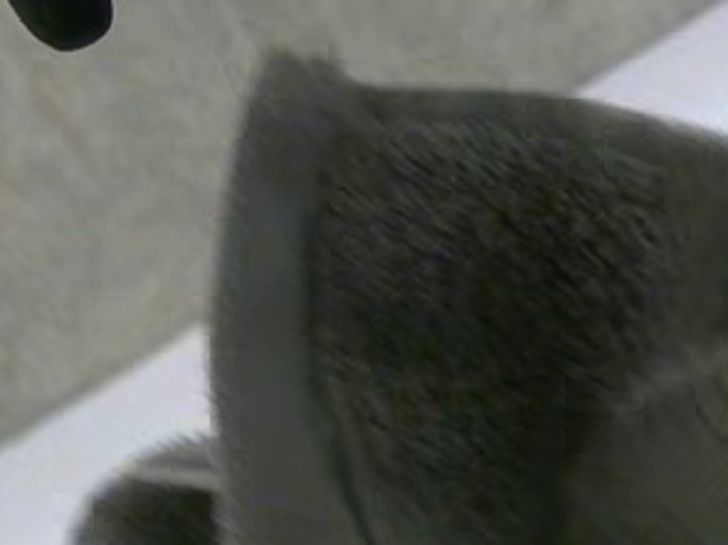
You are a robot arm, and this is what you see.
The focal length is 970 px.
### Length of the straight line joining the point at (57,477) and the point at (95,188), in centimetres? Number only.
16.5

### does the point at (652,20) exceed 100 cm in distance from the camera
no

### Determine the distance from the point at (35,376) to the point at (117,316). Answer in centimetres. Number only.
5.3

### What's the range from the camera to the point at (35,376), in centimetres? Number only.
54.4

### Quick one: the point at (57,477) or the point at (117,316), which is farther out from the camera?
point at (117,316)

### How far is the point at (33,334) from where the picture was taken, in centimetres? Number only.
54.1

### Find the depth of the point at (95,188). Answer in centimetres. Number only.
54.5

